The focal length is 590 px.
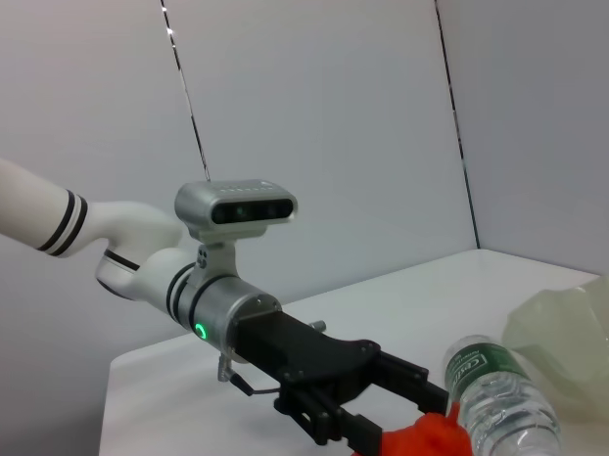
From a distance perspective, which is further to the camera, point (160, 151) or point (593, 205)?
point (160, 151)

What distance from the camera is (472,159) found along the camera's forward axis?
96.1 centimetres

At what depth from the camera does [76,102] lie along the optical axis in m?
0.84

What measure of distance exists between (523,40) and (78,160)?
2.055ft

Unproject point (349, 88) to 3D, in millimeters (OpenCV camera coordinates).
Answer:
(70, -218, 930)

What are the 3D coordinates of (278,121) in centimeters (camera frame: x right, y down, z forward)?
(-4.0, -16.3, 91.0)

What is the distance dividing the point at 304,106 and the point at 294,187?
4.97 inches

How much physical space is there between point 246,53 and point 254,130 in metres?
0.11

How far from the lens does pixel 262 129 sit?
2.974 ft

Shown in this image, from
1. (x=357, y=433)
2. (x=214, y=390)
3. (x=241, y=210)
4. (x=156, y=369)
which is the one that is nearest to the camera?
(x=357, y=433)

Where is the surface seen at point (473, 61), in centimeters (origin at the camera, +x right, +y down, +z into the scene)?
(25.2, -24.9, 89.0)

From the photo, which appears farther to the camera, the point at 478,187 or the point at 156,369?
the point at 478,187

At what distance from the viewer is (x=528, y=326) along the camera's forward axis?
531mm

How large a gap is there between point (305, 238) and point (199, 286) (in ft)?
1.46

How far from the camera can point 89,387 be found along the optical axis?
0.89 m

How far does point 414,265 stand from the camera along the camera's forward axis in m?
0.99

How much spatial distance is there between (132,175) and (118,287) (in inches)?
12.36

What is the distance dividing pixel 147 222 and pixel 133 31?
37.6 centimetres

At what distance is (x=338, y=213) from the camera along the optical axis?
0.95 metres

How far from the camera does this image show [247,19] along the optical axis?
88.1 centimetres

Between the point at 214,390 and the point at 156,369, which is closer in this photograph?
the point at 214,390

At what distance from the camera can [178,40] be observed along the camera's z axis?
86.4 centimetres

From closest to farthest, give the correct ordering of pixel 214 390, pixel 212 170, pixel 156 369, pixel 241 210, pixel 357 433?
pixel 357 433, pixel 241 210, pixel 214 390, pixel 156 369, pixel 212 170
